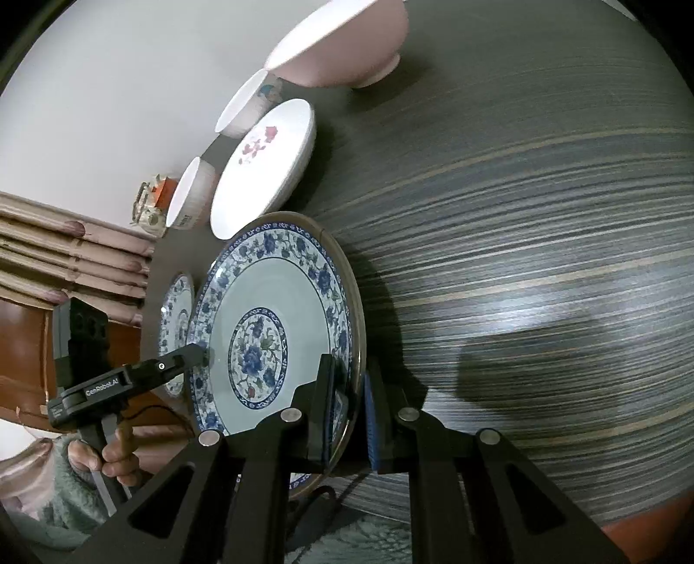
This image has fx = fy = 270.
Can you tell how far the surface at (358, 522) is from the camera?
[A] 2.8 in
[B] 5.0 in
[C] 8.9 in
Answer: B
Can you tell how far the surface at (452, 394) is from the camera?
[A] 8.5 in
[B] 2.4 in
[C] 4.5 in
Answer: C
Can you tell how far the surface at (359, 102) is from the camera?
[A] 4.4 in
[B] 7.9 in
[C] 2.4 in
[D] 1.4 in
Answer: B
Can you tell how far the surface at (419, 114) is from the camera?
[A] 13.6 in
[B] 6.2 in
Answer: B
